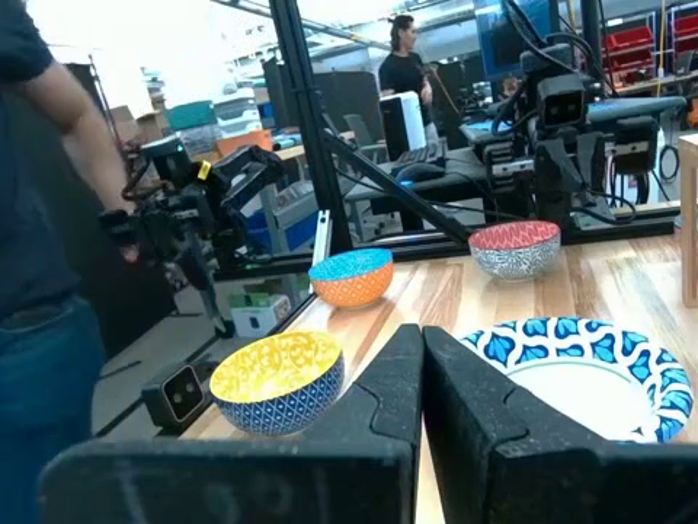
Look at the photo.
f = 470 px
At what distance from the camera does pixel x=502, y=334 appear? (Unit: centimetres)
I'd say 42.8 cm.
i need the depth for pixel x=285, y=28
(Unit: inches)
It's about 28.9 in away.
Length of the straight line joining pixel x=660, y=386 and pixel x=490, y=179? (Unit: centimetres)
Straight line: 32.1 cm.
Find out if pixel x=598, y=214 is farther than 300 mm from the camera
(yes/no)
Yes.
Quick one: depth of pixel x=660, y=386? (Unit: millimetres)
Its depth is about 322 mm.
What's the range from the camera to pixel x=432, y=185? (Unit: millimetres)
Approximately 1193 mm.
